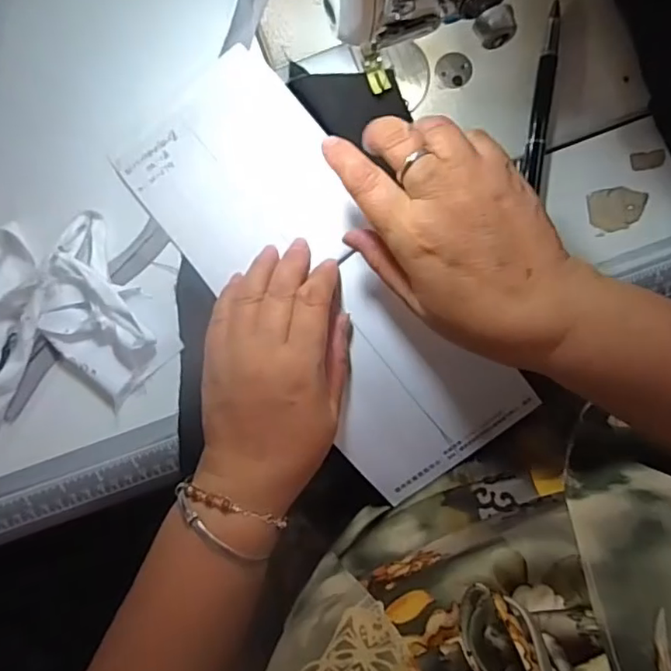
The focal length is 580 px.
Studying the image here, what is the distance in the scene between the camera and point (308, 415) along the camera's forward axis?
1.044 feet

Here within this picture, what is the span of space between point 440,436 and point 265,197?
192mm

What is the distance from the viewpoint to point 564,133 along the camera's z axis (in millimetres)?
371

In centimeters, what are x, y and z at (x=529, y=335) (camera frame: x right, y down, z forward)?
(9.2, 0.0, 27.4)

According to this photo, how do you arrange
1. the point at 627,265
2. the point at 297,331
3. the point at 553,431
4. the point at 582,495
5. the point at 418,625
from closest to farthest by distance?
the point at 418,625, the point at 582,495, the point at 297,331, the point at 627,265, the point at 553,431

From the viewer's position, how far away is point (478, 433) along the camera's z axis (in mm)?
374

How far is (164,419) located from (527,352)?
227mm

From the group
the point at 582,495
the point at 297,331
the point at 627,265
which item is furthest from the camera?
the point at 627,265

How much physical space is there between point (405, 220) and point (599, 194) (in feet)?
0.553

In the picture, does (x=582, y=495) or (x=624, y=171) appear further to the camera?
(x=624, y=171)

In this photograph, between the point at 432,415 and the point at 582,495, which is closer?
the point at 582,495

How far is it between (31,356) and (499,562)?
0.306 metres

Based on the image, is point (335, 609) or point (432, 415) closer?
point (335, 609)

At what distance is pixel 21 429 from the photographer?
38.0cm

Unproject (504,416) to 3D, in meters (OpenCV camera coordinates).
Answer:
(0.109, 0.053, 0.372)

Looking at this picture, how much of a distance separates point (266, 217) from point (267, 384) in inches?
4.72

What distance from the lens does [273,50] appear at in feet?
1.270

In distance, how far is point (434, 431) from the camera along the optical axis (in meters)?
0.374

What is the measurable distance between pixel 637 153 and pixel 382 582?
30.4 cm

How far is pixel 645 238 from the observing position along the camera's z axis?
0.360 meters

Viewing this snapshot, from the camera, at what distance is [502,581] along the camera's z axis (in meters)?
0.250

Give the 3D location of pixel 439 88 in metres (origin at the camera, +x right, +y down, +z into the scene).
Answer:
(0.069, -0.165, 0.383)

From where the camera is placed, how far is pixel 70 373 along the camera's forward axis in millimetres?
376
